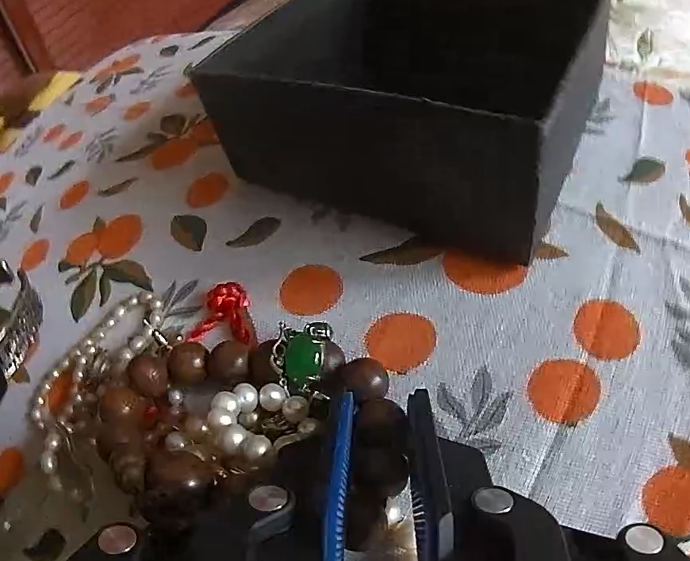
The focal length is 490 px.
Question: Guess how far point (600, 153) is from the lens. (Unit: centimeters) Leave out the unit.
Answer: 17.2

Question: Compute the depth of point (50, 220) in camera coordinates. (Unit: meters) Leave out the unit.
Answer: 0.229

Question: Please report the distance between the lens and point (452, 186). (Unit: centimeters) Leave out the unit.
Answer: 13.5

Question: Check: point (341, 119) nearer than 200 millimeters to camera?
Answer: Yep.

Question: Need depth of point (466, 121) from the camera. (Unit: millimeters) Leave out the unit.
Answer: 114

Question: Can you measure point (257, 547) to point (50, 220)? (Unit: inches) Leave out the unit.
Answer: 9.0

